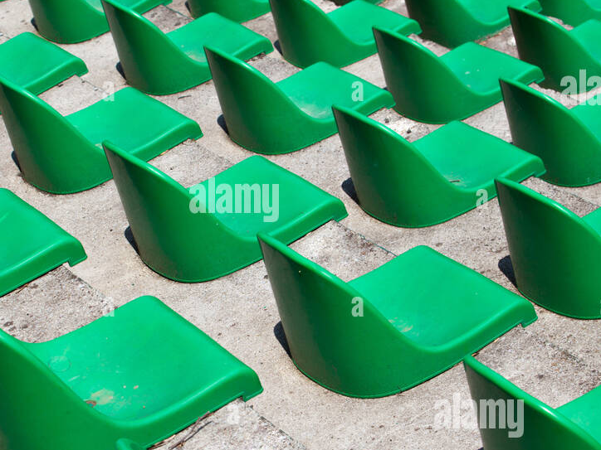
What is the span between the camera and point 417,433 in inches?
124

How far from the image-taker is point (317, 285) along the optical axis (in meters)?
3.03

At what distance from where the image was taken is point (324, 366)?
130 inches

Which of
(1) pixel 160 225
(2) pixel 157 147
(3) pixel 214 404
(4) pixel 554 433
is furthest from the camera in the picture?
(2) pixel 157 147

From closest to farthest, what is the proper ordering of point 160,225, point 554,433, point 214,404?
point 554,433
point 214,404
point 160,225

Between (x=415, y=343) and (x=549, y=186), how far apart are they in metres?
1.52

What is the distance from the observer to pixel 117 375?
322 cm

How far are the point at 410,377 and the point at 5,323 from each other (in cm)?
141

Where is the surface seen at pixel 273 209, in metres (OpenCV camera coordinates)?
(-0.11, -0.06, 4.06)

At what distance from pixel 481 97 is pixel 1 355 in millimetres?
3091

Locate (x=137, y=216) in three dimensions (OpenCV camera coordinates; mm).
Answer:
(-601, -31, 3784)

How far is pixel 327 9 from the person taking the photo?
6.52 m

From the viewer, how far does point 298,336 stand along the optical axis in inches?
130

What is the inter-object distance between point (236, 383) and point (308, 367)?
0.35 meters

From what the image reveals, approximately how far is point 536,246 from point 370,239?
0.83m

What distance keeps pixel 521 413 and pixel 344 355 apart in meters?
0.83

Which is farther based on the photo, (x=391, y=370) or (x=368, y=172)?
(x=368, y=172)

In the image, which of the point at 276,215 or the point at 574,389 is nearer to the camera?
the point at 574,389

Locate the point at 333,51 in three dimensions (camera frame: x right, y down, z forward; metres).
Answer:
(0.17, -0.92, 5.54)

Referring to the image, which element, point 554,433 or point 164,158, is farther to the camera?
point 164,158

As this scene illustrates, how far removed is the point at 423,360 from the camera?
10.8 ft

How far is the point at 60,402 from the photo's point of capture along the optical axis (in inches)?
109

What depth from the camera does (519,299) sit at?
3488mm
